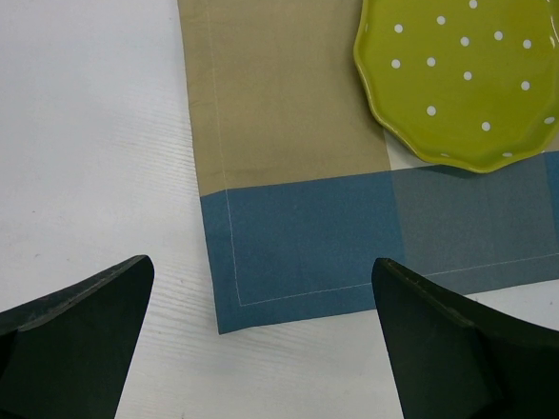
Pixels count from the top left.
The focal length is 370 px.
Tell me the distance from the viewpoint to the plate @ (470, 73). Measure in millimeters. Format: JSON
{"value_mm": 308}

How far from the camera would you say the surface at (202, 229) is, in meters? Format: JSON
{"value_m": 0.290}

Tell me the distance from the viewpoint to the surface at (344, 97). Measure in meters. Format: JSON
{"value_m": 0.302}

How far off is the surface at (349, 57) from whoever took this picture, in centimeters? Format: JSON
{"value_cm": 30.3}

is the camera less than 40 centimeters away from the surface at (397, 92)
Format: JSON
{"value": true}

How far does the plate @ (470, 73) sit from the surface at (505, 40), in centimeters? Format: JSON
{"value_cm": 4.1}

